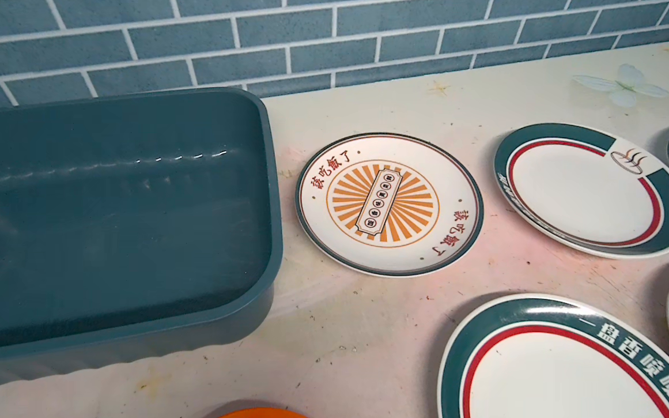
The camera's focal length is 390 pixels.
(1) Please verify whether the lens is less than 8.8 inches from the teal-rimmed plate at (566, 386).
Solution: no
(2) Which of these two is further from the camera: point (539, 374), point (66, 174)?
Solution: point (66, 174)
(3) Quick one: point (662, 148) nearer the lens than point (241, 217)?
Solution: no
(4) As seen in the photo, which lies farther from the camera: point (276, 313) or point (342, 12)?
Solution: point (342, 12)
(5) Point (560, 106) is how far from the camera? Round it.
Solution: approx. 20 inches
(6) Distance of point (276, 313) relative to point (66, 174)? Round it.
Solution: approx. 11 inches
